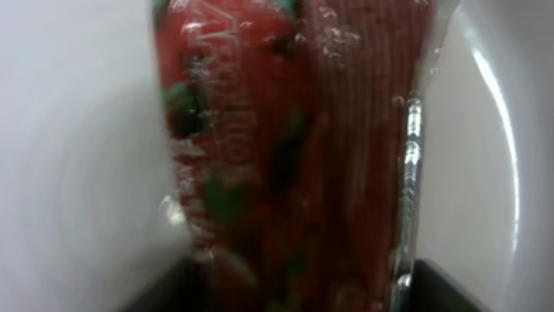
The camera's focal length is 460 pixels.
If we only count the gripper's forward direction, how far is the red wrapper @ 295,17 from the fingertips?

0.3 inches

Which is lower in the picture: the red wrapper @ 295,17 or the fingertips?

The fingertips

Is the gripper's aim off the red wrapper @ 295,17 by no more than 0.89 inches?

No

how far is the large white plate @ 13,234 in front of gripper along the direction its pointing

0.2 inches

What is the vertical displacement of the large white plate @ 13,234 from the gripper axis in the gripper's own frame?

0.3 inches up

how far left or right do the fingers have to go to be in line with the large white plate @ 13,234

2.4 inches to the left

